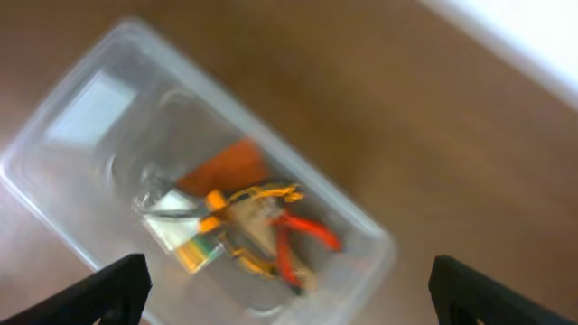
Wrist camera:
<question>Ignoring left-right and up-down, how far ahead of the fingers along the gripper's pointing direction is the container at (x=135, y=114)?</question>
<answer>approx. 292 millimetres</answer>
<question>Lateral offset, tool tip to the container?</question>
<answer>195 millimetres to the left</answer>
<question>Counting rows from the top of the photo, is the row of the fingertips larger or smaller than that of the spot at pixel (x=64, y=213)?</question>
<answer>larger</answer>
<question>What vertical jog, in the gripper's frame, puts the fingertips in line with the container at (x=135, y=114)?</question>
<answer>29 millimetres down</answer>
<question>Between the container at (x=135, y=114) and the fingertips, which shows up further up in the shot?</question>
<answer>the container at (x=135, y=114)</answer>
